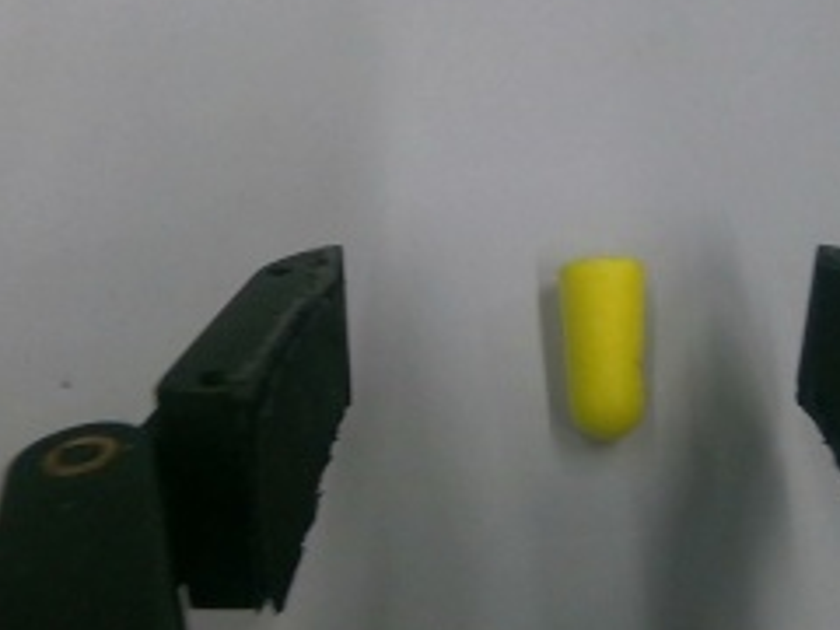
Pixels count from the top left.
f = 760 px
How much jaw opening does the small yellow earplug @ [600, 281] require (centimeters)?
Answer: From the image, the width of the small yellow earplug @ [600, 281] is estimated at 1 cm.
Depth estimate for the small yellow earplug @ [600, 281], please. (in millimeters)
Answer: The small yellow earplug @ [600, 281] appears at a camera distance of 107 mm.
